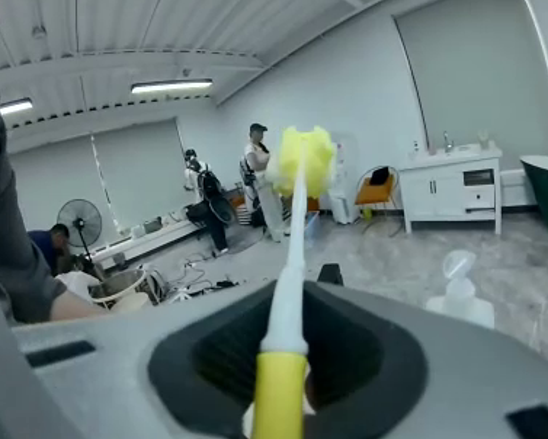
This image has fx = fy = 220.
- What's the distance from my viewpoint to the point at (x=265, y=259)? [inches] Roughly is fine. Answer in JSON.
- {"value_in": 109}
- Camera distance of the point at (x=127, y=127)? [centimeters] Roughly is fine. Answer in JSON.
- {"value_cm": 362}
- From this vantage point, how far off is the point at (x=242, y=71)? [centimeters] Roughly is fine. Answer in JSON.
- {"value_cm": 348}
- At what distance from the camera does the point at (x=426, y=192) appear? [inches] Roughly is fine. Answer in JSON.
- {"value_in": 75}
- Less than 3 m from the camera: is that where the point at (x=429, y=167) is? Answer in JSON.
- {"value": true}
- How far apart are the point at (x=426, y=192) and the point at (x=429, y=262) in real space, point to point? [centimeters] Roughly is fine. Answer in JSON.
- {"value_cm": 71}
